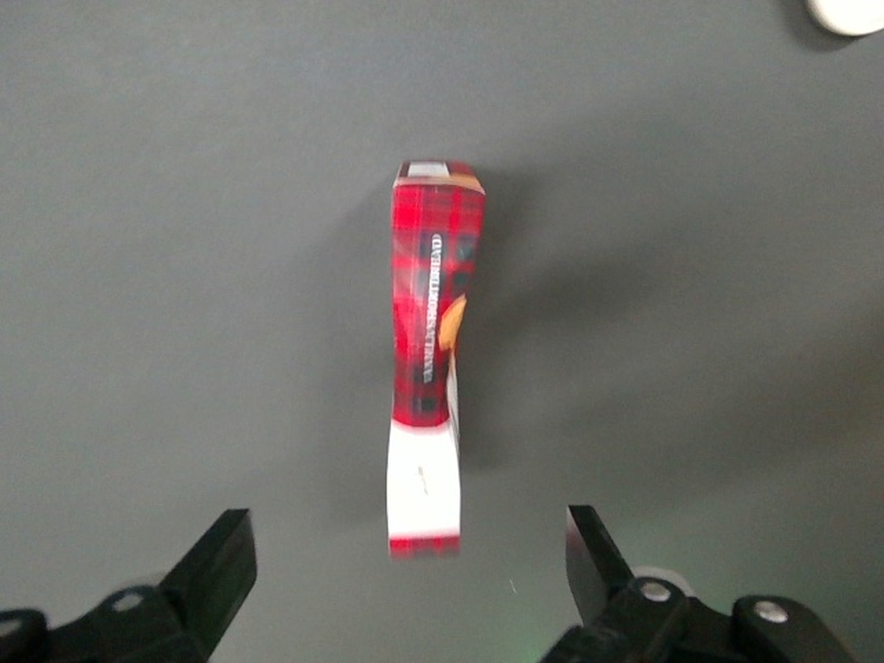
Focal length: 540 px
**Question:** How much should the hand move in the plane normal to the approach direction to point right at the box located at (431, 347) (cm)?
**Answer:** Go 0.6 centimetres right and 3.2 centimetres up.

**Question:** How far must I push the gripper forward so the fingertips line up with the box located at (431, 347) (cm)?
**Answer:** Around 9.9 centimetres forward.

